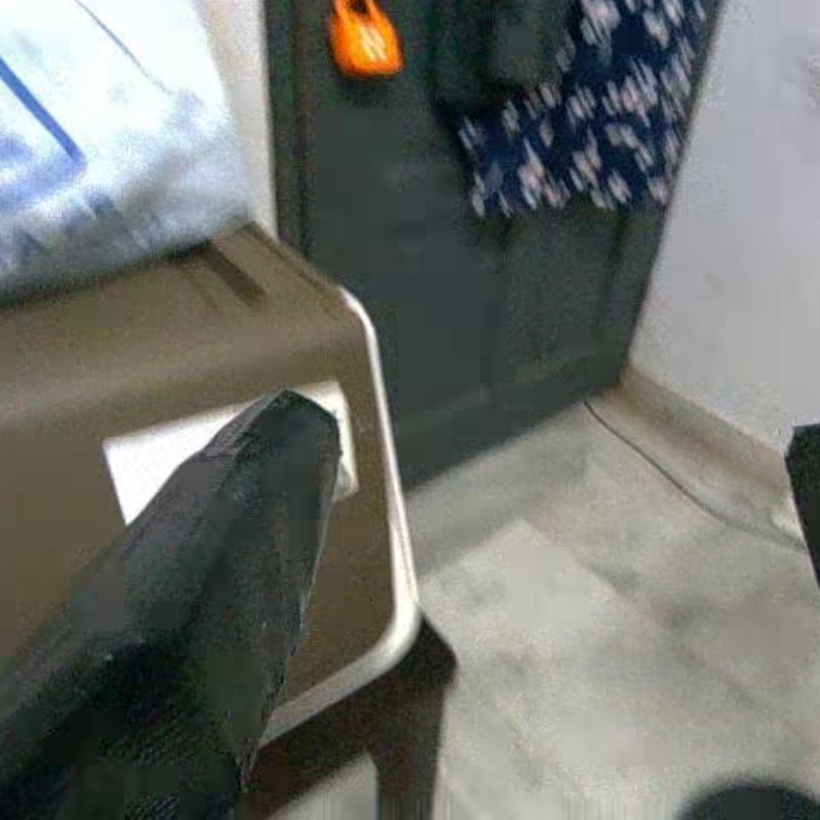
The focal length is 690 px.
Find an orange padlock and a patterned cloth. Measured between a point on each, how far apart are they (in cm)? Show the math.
Orange padlock: pixel (368, 36), depth ≈ 72.0 cm
Patterned cloth: pixel (595, 103), depth ≈ 97.5 cm
Difference across the image ≈ 27.4 cm
Depth difference = 97.5 - 72.0 = 25.5 cm
Straight-line distance = √(difference across the image² + depth difference²) = √(27.4² + 25.5²) = 37.4 cm
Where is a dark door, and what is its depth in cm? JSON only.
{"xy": [472, 257], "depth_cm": 104.3}
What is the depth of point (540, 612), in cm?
103.3
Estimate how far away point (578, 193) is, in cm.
105.4
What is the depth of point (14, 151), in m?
0.29
